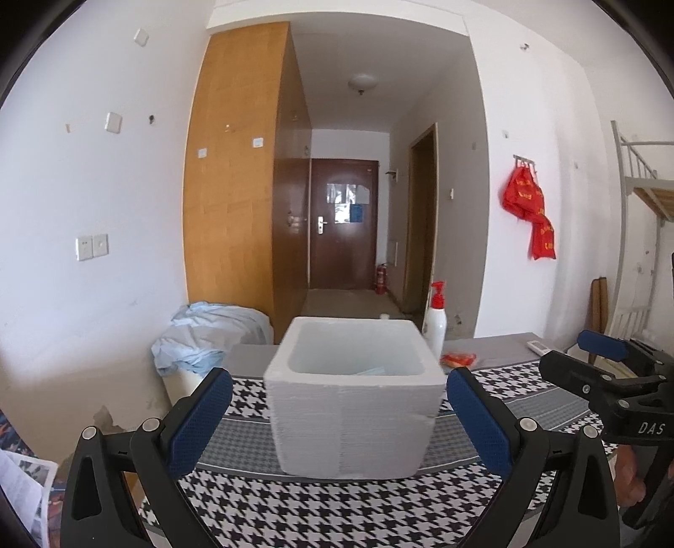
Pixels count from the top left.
Give me the depth of the spot at pixel <333, 459>. Use mm. Roughly is fine. Format: JSON
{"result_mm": 257}
What's the straight distance from the spot at pixel <313, 370> over to the spot at pixel <488, 112>, in mm? Roughly is fine. Format: JSON
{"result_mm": 1768}
When you look at this photo, can you tell me which of the two, the spot at pixel <401, 253> or the spot at pixel <485, 194>, is positioned farther away from the camera that took it? Format: JSON
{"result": "spot at pixel <401, 253>"}
please estimate depth for the spot at pixel <313, 370>
Use mm. Roughly is fine. Format: JSON
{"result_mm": 387}
What distance separates the spot at pixel <488, 112> from the camera, in mm? Roughly is fine. Format: JSON
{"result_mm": 1132}
Work out how far the spot at pixel <316, 292> is from the camera's viewpoint. Use mm. Roughly is fine. Format: JSON
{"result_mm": 3866}
At what distance from the camera does the spot at pixel <195, 114> appear, in mm? Roughly is fine. Format: JSON
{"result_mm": 1166}
